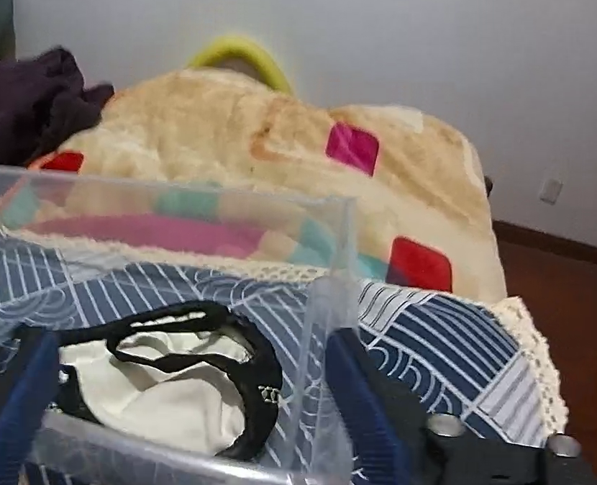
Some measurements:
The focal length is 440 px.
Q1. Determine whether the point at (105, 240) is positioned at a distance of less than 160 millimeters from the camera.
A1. nope

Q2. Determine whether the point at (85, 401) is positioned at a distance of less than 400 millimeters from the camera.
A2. yep

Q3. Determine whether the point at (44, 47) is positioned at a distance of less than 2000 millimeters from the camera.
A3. yep

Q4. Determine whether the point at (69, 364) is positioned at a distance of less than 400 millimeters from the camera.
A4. yep

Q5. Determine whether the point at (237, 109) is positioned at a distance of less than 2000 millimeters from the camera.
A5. yep

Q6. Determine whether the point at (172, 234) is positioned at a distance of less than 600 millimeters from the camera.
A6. yep

